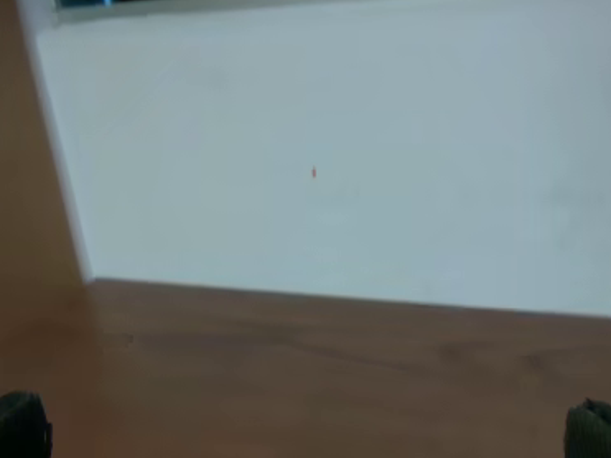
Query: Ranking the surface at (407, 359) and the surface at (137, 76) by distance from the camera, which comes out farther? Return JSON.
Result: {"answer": "surface at (137, 76)"}
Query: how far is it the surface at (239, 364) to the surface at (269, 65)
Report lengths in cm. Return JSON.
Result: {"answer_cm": 33.9}
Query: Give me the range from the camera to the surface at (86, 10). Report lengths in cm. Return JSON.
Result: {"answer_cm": 66.6}
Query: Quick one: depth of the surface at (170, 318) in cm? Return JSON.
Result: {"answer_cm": 67.6}
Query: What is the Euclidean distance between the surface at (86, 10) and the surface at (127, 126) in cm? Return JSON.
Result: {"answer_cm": 14.7}
